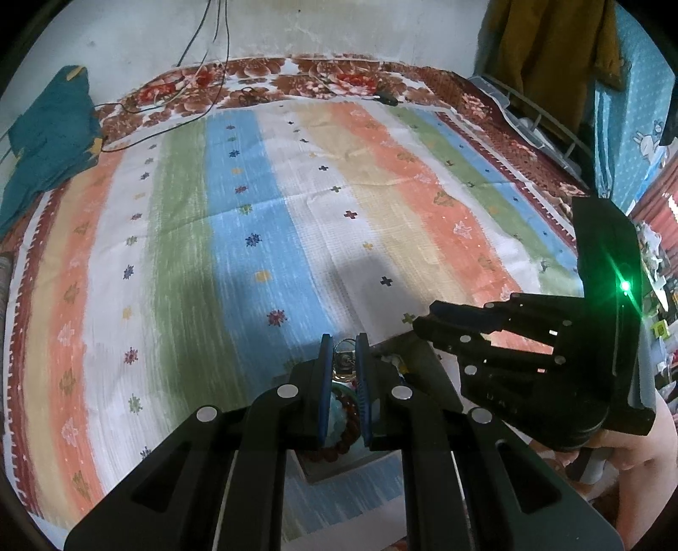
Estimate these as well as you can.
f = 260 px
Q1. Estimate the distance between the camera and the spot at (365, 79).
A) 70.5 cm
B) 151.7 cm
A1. A)

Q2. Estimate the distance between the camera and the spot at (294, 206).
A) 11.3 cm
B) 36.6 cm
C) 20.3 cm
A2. B)

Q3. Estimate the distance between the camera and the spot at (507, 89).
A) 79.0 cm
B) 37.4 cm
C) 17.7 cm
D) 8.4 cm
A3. A)

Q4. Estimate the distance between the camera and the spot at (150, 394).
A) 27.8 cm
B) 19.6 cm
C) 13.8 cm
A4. B)

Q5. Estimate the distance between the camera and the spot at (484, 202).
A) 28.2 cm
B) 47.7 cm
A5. B)

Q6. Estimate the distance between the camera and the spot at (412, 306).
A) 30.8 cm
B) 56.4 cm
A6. A)

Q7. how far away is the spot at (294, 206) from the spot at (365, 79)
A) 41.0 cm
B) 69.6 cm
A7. B)

